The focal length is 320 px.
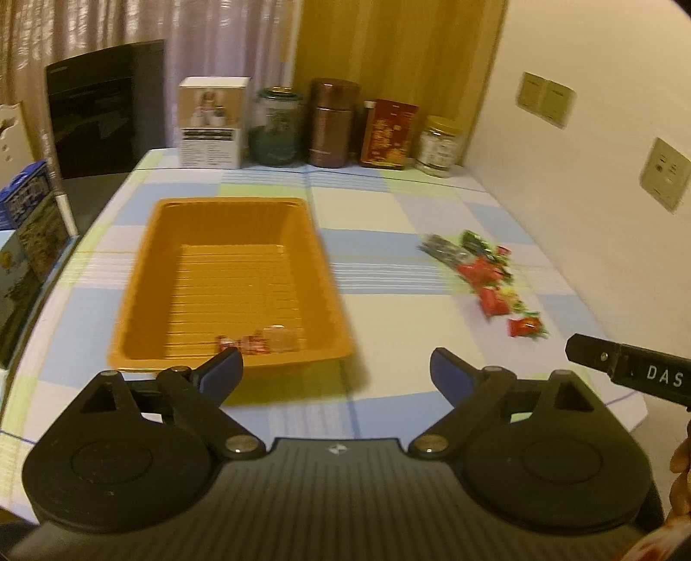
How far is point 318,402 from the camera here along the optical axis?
11.57 inches

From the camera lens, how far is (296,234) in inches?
16.86

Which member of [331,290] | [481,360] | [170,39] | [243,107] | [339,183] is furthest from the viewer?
[170,39]

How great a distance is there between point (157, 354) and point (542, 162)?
0.76m

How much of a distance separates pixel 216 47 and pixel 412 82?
1.06 metres

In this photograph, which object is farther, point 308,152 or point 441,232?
point 308,152

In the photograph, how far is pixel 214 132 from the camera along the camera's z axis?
1.874 feet

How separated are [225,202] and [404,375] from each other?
317mm

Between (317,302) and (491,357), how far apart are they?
22.7 centimetres

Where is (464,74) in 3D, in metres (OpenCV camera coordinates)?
(0.334, -0.519, 0.678)

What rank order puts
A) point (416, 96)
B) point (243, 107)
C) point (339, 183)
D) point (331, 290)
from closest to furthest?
point (331, 290), point (243, 107), point (339, 183), point (416, 96)

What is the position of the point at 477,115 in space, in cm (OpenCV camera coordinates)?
(39.1, -44.0, 76.2)

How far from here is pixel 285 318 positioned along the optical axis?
369mm

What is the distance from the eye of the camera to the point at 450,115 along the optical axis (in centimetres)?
75.8

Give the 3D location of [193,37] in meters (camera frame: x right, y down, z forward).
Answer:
(-0.668, -1.102, 1.092)

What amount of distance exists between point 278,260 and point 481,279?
29.7 centimetres

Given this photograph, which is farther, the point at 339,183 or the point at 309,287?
the point at 339,183

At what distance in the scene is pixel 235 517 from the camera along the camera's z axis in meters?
0.04

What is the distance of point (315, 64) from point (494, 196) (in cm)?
54.2

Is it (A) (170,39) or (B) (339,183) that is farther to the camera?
(A) (170,39)

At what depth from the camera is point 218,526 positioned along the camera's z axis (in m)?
0.04

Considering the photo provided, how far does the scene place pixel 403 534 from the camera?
0.122 ft

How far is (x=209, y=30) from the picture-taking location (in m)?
1.10
